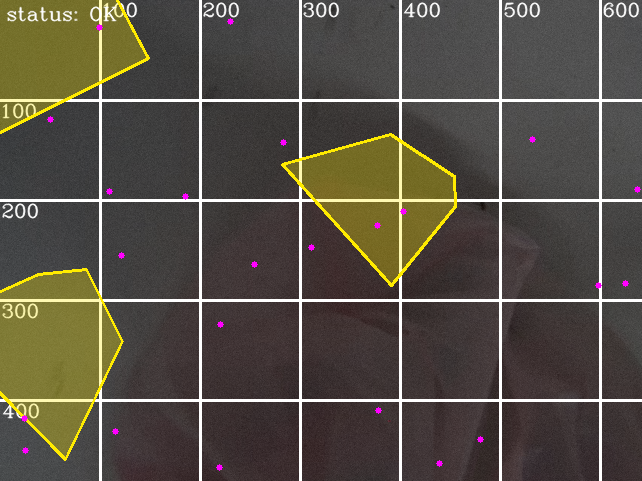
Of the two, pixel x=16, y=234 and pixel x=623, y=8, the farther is pixel x=623, y=8.
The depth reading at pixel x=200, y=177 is 200 millimeters.
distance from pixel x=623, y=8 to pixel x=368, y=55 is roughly 156 millimeters
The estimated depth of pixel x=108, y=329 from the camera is 185 millimeters.
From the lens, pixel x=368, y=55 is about 225 millimeters away.
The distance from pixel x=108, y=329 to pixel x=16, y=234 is 40 millimeters.
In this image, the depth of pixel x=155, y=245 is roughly 193 millimeters.
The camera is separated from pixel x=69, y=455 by 177 millimeters.
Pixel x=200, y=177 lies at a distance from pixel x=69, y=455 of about 100 millimeters.
